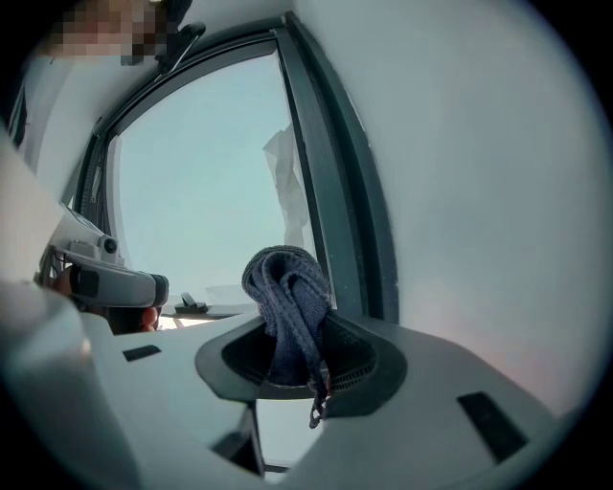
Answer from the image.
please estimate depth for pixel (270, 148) around 0.294 m
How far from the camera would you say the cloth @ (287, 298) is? around 0.092 m
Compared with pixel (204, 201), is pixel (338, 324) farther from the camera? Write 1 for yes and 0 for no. 0
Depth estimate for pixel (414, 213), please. around 0.096 m
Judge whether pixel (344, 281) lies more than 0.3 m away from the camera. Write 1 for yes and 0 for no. 0
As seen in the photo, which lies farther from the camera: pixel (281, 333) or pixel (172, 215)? pixel (172, 215)
